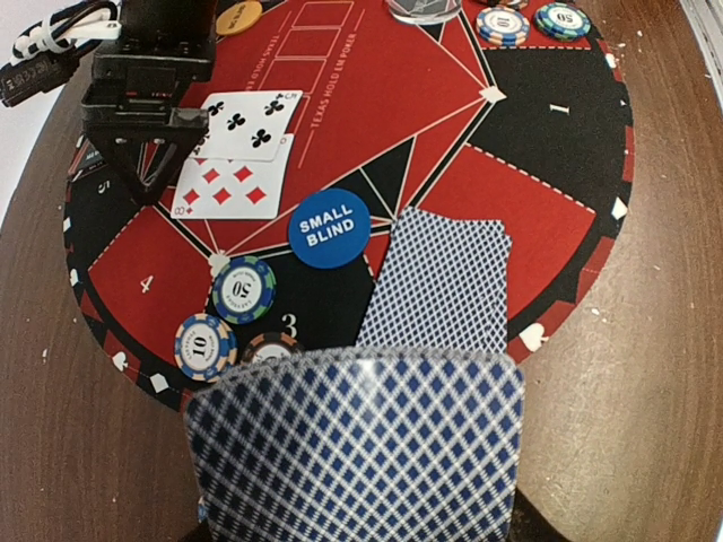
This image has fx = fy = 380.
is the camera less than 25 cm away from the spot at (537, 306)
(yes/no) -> Yes
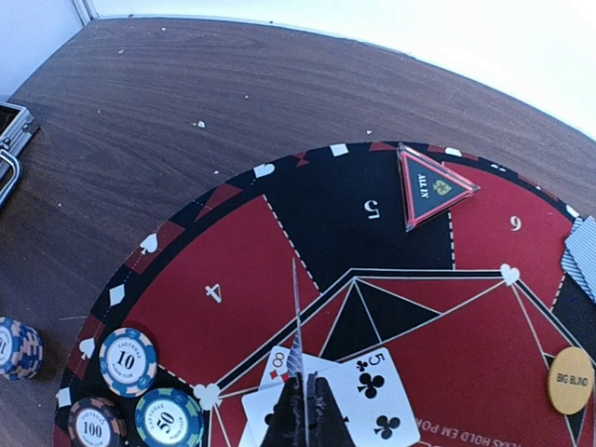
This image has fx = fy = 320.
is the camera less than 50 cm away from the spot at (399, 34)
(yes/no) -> Yes
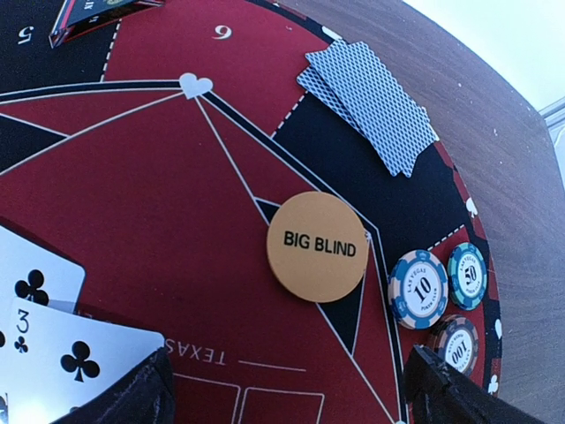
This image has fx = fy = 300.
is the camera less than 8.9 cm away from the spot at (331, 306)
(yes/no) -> No
